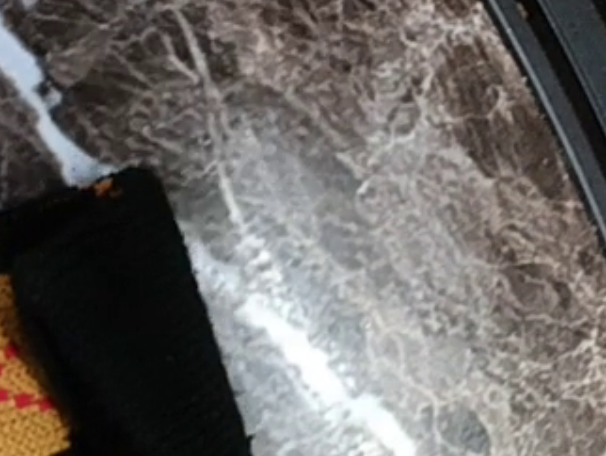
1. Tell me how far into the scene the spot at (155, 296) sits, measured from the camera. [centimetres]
9.1 centimetres
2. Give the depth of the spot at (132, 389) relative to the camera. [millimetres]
86 millimetres
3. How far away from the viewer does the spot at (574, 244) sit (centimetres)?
13.9 centimetres
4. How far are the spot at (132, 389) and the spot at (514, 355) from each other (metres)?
0.079 metres
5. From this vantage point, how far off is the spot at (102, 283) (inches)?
3.4 inches
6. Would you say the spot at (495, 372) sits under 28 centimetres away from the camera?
yep
